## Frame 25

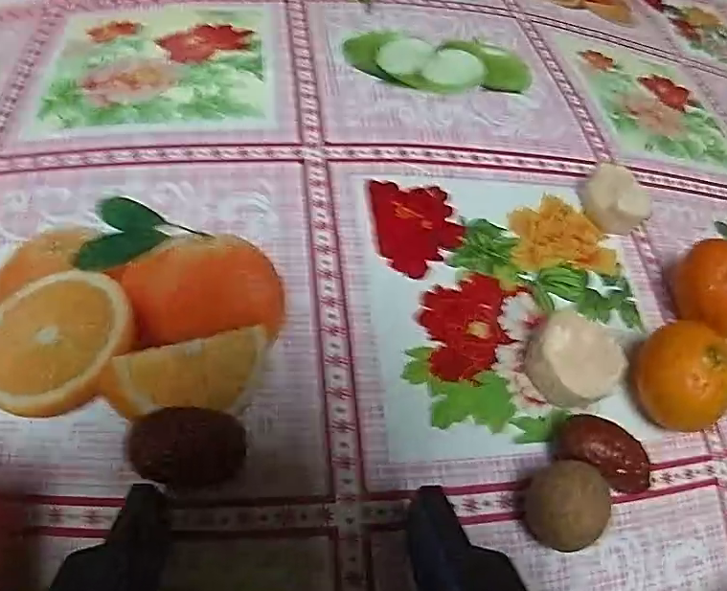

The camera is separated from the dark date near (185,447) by 12 centimetres.
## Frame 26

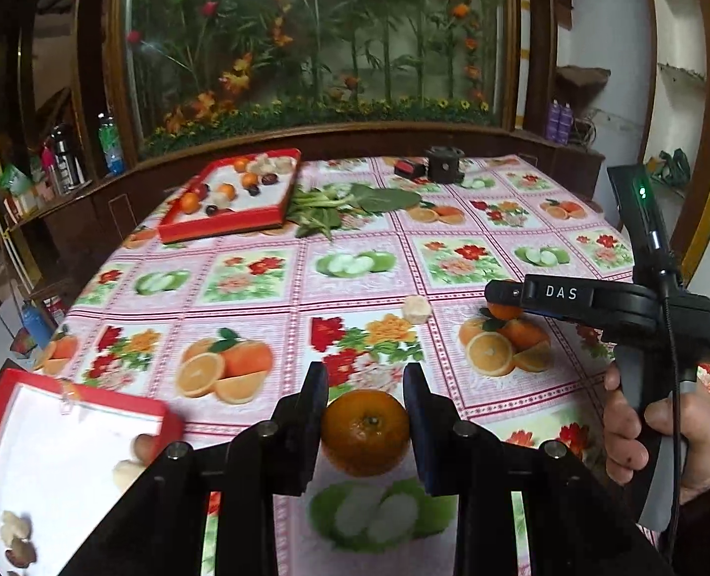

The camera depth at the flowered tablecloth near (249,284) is 30 centimetres.
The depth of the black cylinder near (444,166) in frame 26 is 49 centimetres.
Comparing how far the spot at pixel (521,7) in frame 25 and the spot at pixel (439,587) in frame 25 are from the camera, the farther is the spot at pixel (521,7) in frame 25.
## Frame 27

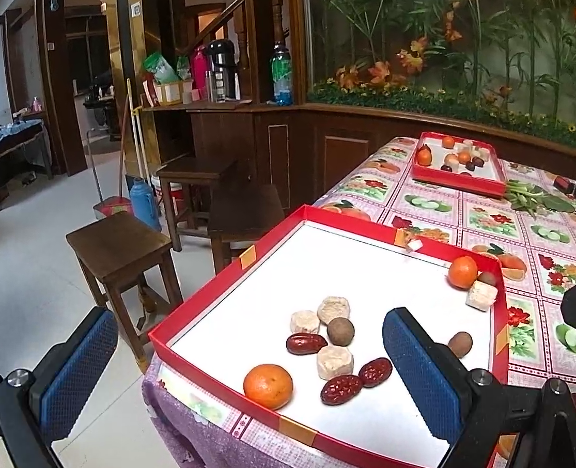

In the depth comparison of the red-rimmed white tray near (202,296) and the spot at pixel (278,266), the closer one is the red-rimmed white tray near (202,296).
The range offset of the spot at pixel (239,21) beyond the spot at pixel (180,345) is 132 centimetres.
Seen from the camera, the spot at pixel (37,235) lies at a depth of 176 centimetres.
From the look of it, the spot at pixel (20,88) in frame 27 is 280 centimetres from the camera.
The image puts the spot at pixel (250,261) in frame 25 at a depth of 17 centimetres.
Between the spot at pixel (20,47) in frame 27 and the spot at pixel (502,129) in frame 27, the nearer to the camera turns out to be the spot at pixel (502,129) in frame 27.
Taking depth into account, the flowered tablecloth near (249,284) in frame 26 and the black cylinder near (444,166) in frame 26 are 38 centimetres apart.
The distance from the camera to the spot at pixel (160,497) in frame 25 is 11 centimetres.
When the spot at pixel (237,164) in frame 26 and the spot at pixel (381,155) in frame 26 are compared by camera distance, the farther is the spot at pixel (381,155) in frame 26.
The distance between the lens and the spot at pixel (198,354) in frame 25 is 15 centimetres.
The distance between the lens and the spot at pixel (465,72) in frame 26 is 107 centimetres.
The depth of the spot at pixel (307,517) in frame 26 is 14 centimetres.
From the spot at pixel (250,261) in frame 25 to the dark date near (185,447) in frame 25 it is 6 centimetres.
